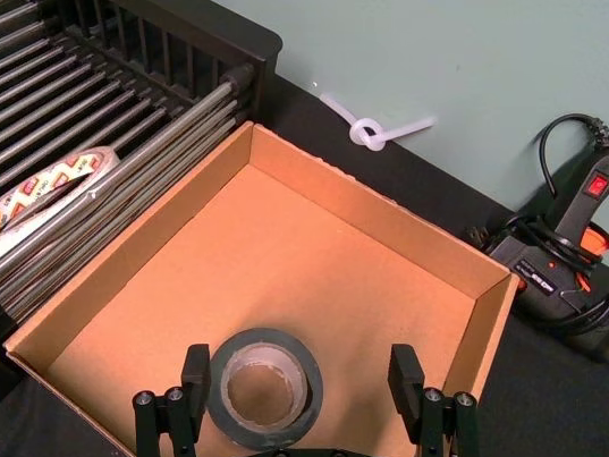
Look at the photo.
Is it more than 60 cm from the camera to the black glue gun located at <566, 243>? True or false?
False.
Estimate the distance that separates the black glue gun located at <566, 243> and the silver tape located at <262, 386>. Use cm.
20 cm.
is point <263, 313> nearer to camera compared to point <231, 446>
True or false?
False.
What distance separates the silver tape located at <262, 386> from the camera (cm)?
25 cm.
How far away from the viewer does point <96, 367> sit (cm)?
24 cm.
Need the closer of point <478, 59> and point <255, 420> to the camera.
Point <255, 420>.
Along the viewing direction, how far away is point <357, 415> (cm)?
25 cm.
